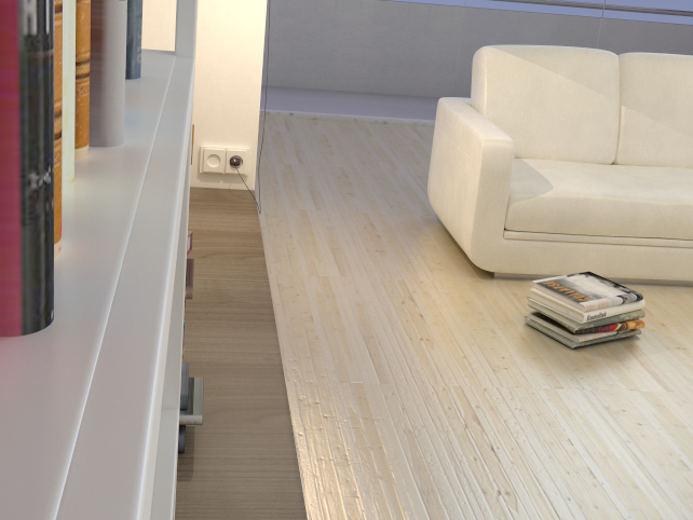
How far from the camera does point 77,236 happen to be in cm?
47

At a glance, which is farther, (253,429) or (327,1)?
(327,1)

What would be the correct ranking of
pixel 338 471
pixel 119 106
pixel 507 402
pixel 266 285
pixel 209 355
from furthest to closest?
pixel 266 285, pixel 507 402, pixel 209 355, pixel 338 471, pixel 119 106

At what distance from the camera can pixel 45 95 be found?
34 cm

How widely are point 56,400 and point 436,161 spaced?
405 centimetres

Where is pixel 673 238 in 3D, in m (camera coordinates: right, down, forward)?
(1.30, -0.08, 3.86)

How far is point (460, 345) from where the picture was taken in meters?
3.15

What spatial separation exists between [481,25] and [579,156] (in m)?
2.67

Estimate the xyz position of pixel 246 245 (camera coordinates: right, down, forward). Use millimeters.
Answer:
(-357, -52, 3407)

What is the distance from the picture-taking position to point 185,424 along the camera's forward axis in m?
2.04

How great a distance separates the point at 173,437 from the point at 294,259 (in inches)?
103

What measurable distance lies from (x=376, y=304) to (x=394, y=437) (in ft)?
3.09

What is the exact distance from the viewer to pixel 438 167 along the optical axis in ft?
14.0

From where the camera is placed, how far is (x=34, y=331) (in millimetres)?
359

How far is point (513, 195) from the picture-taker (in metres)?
3.70

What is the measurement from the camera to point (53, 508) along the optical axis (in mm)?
257

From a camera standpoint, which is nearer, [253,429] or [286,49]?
[253,429]

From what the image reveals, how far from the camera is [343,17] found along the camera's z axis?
7567 millimetres

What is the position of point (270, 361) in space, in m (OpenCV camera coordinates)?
(-0.20, 0.27, 2.52)

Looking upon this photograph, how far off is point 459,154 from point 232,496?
90.7 inches

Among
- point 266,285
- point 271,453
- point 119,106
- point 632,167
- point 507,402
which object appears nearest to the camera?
point 119,106

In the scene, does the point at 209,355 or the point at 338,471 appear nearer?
the point at 338,471

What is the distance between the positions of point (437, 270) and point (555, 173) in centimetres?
64
